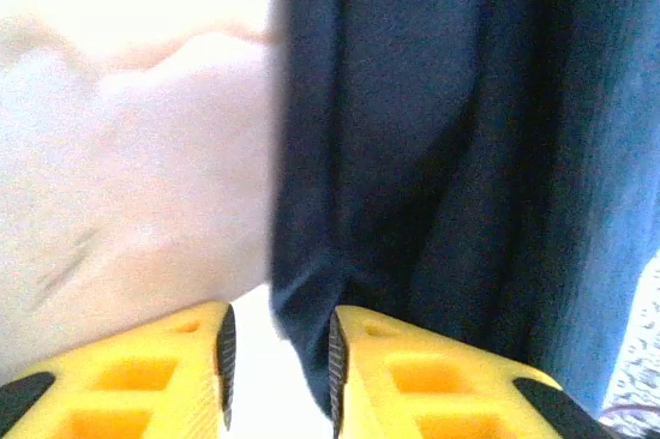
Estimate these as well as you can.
### How should the TCP move vertically in its camera image, up or down, to point straight at the navy cloth at (474, 190)?
up

### How far ahead along the tool axis is the navy cloth at (474, 190) from the TCP (metres)?
0.012 m

### The navy cloth at (474, 190) sideways from the fingers: how far (metres)?
right: 0.038 m

